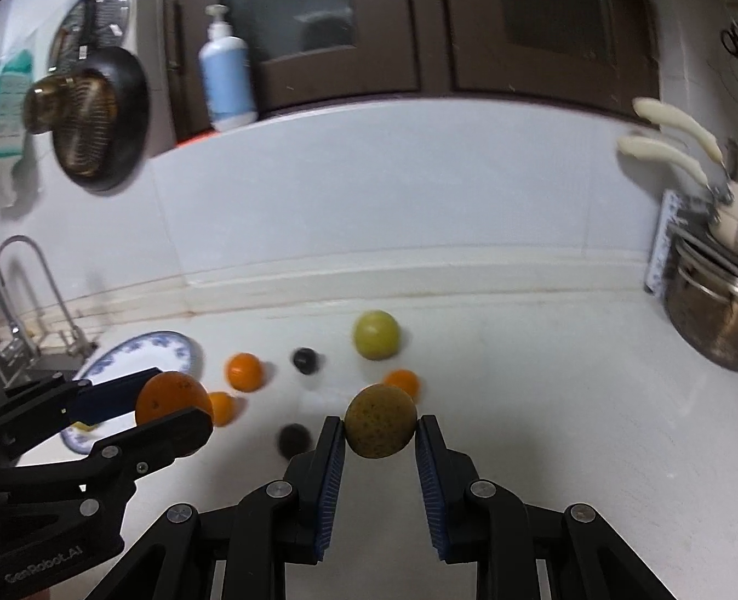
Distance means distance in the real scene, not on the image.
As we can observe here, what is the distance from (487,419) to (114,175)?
548 millimetres

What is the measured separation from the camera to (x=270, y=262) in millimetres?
441

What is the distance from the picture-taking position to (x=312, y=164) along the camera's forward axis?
0.37 m

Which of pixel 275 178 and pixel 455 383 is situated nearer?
pixel 455 383

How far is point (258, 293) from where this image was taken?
450 mm

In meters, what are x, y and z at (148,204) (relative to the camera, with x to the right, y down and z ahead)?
(-0.318, -0.146, 0.402)

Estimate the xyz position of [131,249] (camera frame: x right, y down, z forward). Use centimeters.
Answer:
(-37.5, -9.1, 43.8)

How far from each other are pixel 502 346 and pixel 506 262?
0.416ft

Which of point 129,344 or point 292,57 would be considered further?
point 129,344

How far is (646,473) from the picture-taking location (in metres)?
0.17

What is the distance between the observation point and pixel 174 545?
0.05 metres

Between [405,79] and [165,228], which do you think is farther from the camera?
[165,228]

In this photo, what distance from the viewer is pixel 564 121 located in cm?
31.5

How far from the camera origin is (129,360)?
14.93 inches

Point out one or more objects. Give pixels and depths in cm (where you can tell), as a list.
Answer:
- plate (155, 346): 39.6 cm
- pot (720, 314)
- sink tap (53, 282)
- counter (621, 451): 19.6 cm

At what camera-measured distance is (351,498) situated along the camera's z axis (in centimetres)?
20.8

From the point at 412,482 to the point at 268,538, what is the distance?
18.4 cm

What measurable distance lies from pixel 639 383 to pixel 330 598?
331mm
